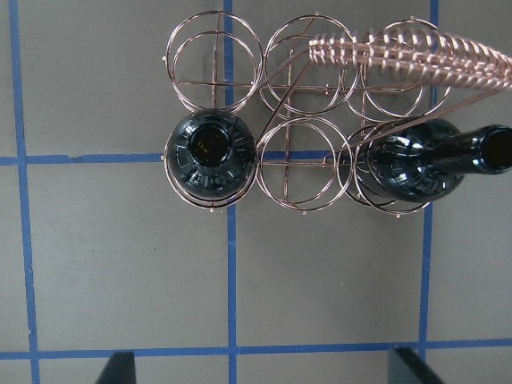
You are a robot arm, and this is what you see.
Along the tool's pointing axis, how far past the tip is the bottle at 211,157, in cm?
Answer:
8.2 centimetres.
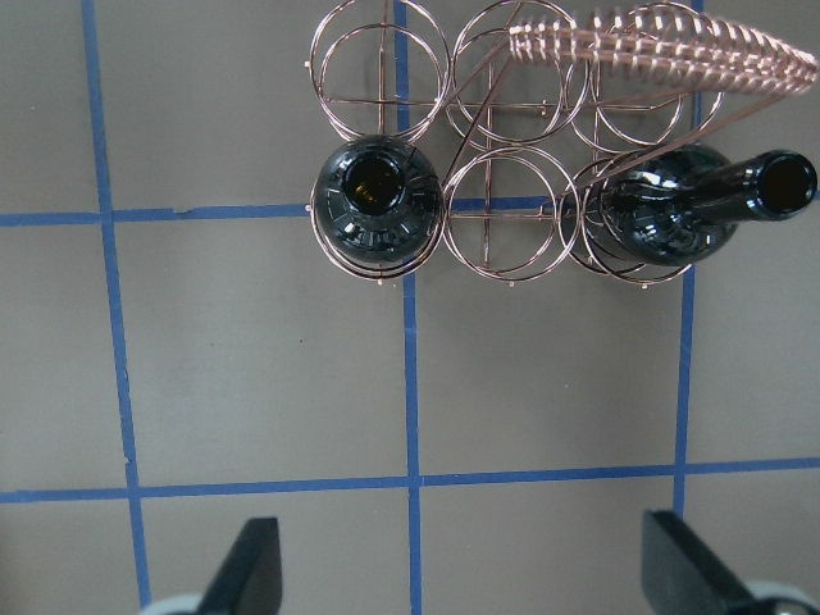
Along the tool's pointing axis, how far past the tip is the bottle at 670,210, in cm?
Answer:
16.6 centimetres.
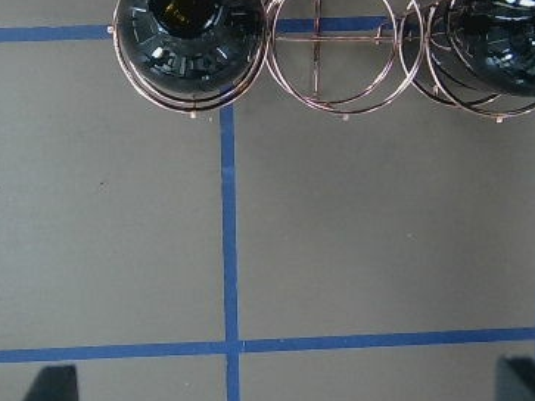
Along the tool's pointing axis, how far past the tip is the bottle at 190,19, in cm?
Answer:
8.3 centimetres.
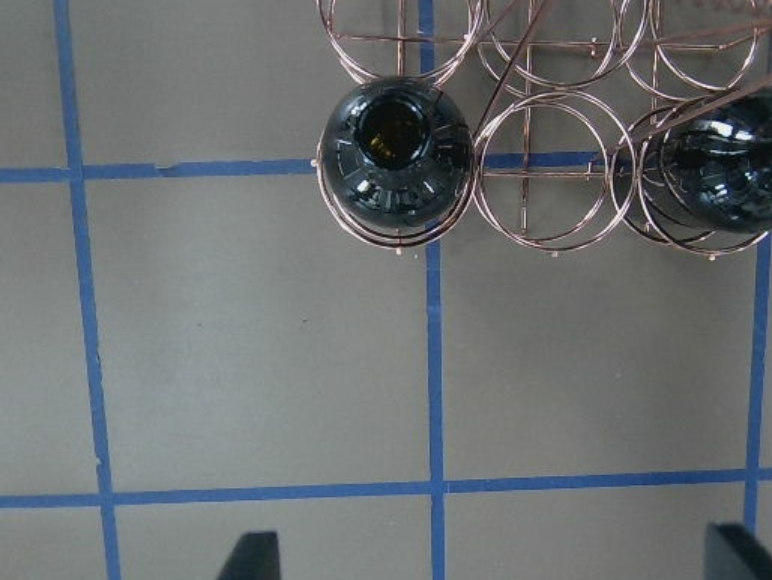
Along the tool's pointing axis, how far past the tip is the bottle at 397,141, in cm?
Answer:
8.1 centimetres.
